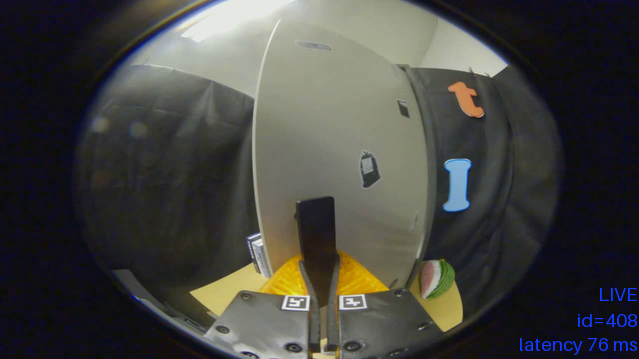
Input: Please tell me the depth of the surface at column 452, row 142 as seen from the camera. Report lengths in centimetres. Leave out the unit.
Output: 60.6
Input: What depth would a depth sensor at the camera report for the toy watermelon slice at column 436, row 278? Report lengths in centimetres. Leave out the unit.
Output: 41.7
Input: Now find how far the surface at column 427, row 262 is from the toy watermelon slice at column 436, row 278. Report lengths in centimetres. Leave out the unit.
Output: 21.3
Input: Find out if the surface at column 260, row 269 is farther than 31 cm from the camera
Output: yep
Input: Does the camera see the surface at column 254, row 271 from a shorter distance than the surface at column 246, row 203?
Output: yep
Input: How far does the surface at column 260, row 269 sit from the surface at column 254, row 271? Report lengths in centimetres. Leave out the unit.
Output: 8.4
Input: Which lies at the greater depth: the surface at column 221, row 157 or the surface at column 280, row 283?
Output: surface at column 221, row 157
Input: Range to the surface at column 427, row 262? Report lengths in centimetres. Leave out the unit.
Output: 61.3
